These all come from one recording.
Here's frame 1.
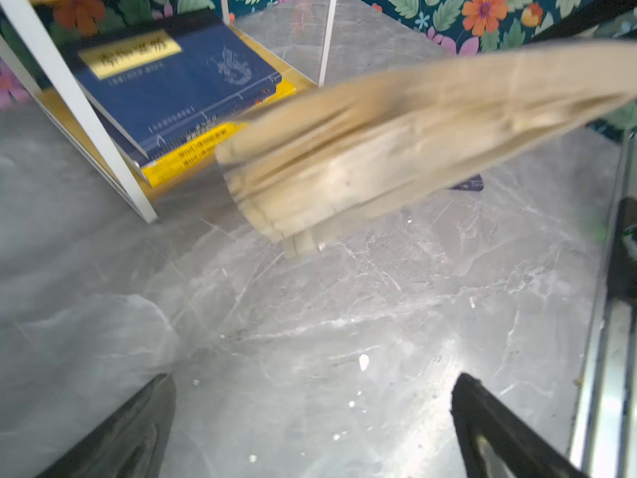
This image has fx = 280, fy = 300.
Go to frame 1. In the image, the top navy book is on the left.
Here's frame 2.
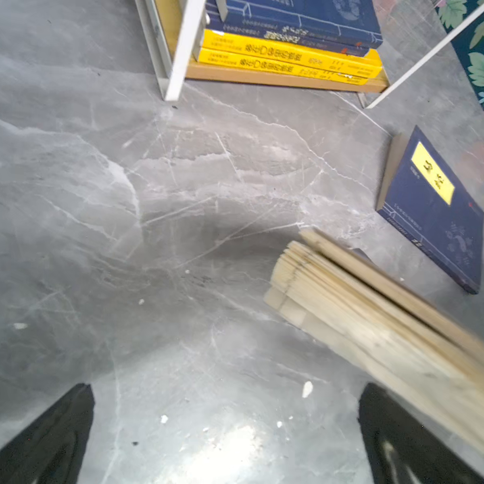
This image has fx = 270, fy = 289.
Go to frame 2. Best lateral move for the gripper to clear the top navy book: left.
